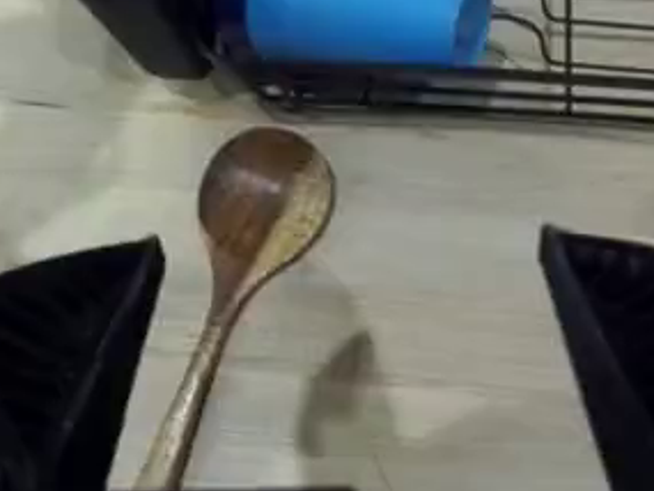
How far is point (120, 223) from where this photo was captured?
1.530 ft

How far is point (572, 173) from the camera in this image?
1.482ft

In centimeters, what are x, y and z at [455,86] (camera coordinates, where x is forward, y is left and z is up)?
(46.4, -7.2, 9.0)

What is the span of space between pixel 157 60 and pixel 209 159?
0.222 feet

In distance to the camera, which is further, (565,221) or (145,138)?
(145,138)

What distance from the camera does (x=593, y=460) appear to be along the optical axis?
419mm

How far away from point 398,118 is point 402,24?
10.1cm

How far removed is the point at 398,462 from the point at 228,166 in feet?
0.577

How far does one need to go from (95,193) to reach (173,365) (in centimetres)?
10.7

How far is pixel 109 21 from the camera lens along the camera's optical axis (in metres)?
0.385

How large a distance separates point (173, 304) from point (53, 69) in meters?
0.161

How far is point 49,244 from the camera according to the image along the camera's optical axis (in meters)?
0.467

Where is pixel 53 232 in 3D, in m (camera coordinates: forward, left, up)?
(0.468, 0.151, 0.007)

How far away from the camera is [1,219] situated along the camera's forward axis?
473 millimetres

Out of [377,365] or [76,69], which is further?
[76,69]

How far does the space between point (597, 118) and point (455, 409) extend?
176 millimetres

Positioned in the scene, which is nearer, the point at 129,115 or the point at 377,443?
the point at 377,443

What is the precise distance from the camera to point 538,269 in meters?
0.439

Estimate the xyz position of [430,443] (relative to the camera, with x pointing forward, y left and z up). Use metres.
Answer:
(0.427, -0.052, -0.098)

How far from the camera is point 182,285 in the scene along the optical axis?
0.455 m

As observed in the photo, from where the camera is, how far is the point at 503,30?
47.3 centimetres
